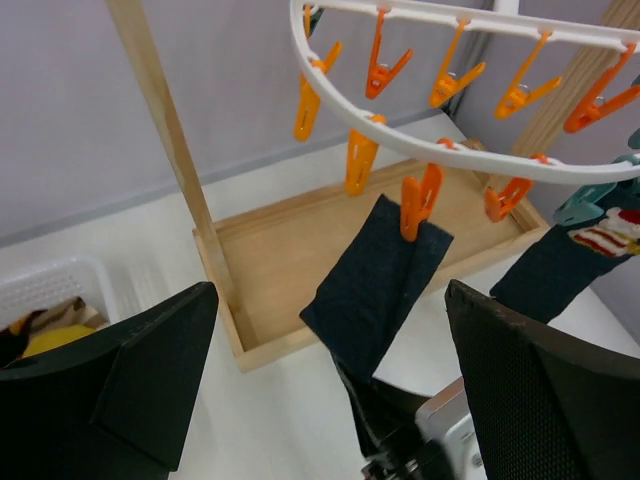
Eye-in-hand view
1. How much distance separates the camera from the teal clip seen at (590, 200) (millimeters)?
323 mm
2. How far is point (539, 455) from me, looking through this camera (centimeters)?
8.1 cm
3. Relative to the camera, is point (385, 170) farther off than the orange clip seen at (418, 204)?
yes
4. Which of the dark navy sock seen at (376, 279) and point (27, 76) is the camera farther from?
point (27, 76)
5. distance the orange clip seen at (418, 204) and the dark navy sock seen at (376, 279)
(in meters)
0.069 m
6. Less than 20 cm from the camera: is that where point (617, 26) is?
no
